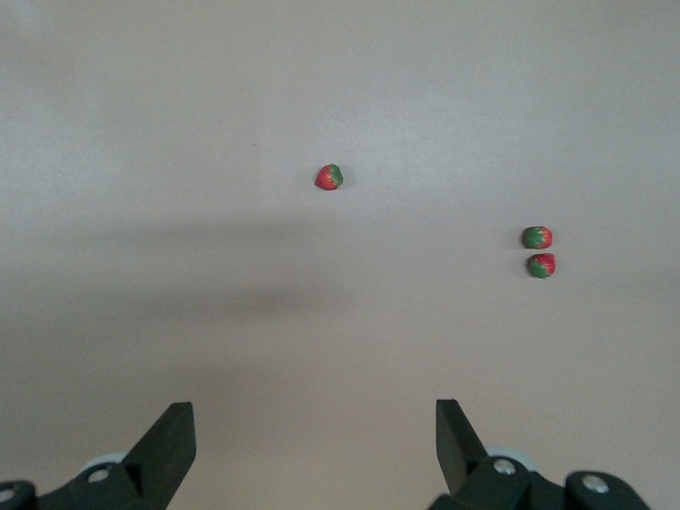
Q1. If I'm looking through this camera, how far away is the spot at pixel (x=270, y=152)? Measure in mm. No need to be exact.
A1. approximately 537 mm

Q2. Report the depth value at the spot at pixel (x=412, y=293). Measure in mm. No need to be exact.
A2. approximately 571 mm

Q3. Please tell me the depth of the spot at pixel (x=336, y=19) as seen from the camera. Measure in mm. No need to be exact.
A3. approximately 509 mm

